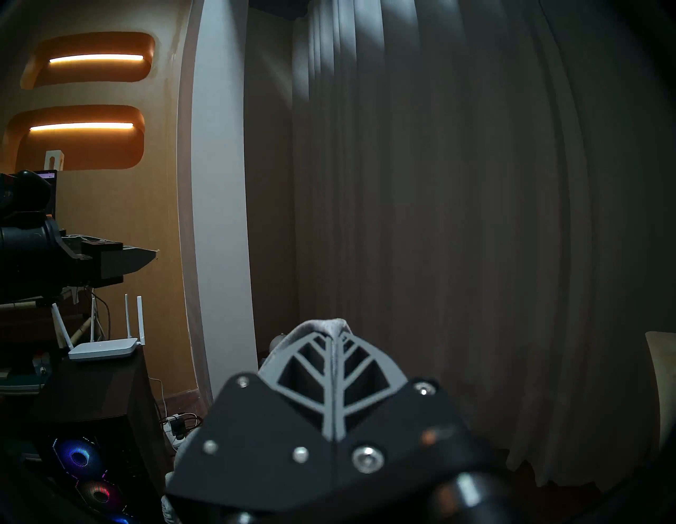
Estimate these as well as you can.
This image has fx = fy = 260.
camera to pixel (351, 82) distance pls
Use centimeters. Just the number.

143.8

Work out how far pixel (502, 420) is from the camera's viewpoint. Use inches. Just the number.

34.9

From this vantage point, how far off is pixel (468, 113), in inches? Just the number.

37.0

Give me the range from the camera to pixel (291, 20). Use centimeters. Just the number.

203.3

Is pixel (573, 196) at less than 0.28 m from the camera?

no

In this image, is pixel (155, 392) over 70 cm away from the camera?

yes

